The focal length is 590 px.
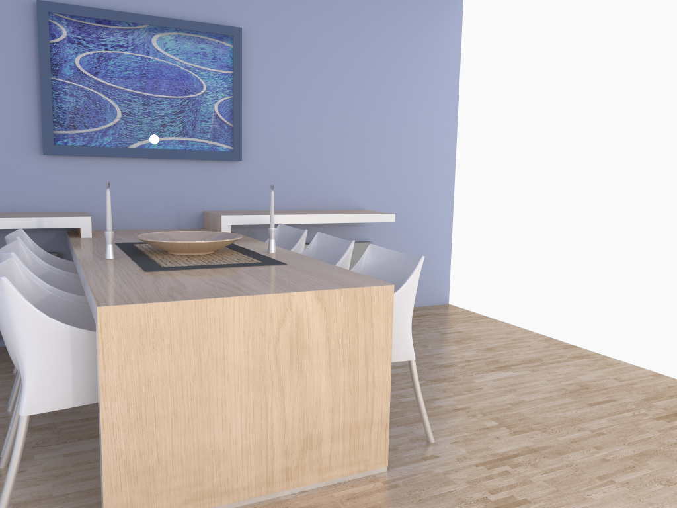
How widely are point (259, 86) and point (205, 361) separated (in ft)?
9.21

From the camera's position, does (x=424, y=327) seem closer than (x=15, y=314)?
No

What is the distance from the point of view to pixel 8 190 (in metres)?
3.58

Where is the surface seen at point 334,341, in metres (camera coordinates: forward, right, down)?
(2.05, -0.02, 0.31)

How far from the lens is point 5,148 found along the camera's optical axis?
354 cm

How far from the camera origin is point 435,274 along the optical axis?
511 centimetres

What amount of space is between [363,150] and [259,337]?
297 centimetres

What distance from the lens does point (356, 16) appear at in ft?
14.6

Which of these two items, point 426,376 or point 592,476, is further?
point 426,376

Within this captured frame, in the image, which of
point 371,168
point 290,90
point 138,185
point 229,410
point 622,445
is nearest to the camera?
point 229,410

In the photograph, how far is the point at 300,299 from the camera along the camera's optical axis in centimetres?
197

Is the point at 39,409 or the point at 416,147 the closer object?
the point at 39,409

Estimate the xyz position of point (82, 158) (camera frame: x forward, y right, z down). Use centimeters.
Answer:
(374, -163, -61)

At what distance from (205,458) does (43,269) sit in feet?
4.38

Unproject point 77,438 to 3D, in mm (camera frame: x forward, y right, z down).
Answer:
(2440, -1088, 766)

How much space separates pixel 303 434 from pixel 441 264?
329 centimetres

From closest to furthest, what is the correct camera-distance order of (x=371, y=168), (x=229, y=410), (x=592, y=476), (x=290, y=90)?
(x=229, y=410)
(x=592, y=476)
(x=290, y=90)
(x=371, y=168)

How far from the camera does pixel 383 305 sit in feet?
6.96

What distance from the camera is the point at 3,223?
126 inches

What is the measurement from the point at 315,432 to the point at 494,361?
6.06 feet

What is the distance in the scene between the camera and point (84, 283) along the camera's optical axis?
2.20 meters

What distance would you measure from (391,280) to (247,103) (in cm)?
213

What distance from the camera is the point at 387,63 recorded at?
463 centimetres
